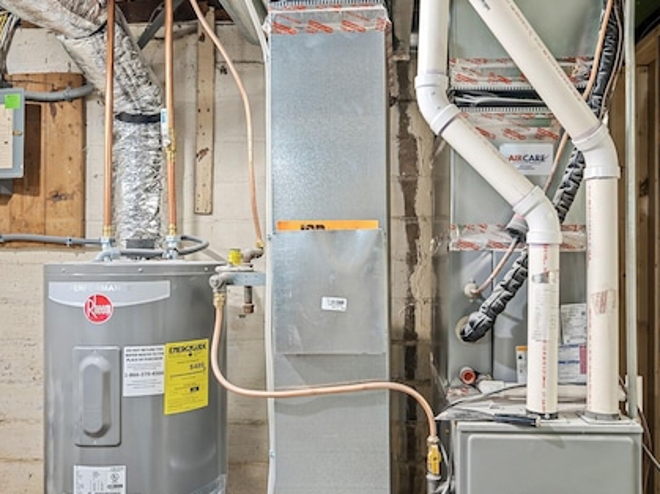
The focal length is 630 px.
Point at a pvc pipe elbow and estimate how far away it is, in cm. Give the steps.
Pixel: (435, 101)
Edge pixels: (424, 74), (444, 128)
Size in the image = sqrt((444 - 424)^2 + (128 - 74)^2) = 58 px
True size ≈ 13.5 cm
Depth = focal length * true size / size in the image = 630 * 13.5 / 58 = 146.6 cm
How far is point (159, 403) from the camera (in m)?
1.701
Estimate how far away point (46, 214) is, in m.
2.326
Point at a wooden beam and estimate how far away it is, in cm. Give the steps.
Pixel: (205, 121)
Edge pixels: (203, 213), (208, 8)
Size in the image = sqrt((208 - 203)^2 + (213 - 8)^2) = 205 px
True size ≈ 74.6 cm
Depth = focal length * true size / size in the image = 630 * 74.6 / 205 = 229.3 cm
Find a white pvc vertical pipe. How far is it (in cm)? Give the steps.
Pixel: (602, 298)
Edge pixels: (599, 181), (602, 417)
Size in the image = sqrt((602 - 599)^2 + (417 - 181)^2) = 236 px
True size ≈ 54.6 cm
Depth = focal length * true size / size in the image = 630 * 54.6 / 236 = 145.8 cm
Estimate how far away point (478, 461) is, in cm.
148.2
